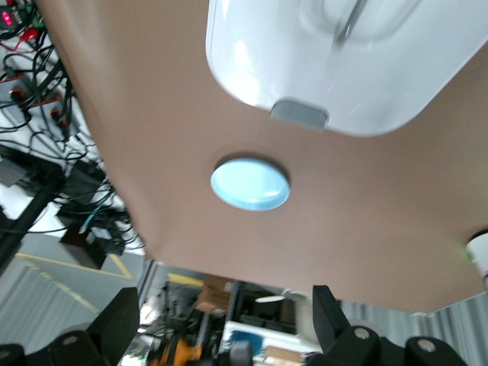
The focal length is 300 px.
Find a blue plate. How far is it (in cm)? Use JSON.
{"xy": [250, 184], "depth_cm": 70.4}
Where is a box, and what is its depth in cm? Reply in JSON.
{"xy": [335, 69], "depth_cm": 28.7}
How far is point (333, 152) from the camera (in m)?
0.582
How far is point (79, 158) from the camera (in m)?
0.780
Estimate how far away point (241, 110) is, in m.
0.544
